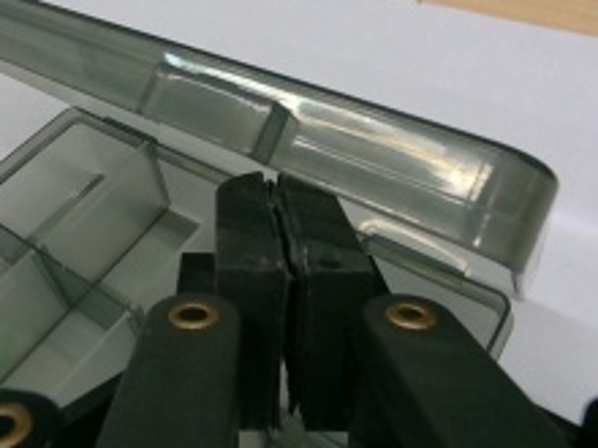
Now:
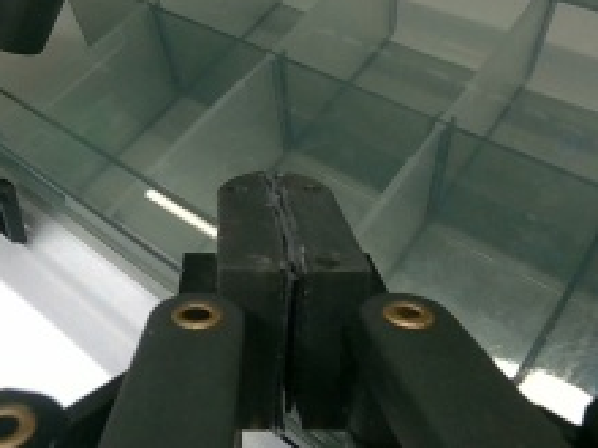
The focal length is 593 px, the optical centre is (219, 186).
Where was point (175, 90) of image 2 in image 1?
[67, 306]
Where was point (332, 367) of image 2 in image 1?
on the gripper
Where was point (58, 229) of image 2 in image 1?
out of view
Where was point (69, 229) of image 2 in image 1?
out of view
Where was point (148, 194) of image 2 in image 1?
out of view
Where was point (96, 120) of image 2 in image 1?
out of view
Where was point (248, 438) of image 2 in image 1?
out of view
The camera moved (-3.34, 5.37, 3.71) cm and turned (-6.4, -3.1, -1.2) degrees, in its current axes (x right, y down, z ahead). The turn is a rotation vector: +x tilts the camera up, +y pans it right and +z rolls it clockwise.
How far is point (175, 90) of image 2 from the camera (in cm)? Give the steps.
In image 1: (67, 306)
Lens distortion: small
Without the rotation = (67, 306) rotated by (6.4, 3.1, 1.2) degrees = (101, 234)
Parallax in y = 234 − 90 = 144 px
Pixels from centre = 234 − 186 = 48 px
Depth = (focal length × move down − pixels from centre × move ahead) / parallax = (593 × 5.37 − 48 × 3.71) / 144 = (3184.41 − 178.08) / 144 = 3006.33 / 144 = 20.9 cm
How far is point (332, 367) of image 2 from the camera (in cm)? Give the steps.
In image 1: it moves with the camera, so can't triangulate
Depth by eye ≈ 7.0 cm
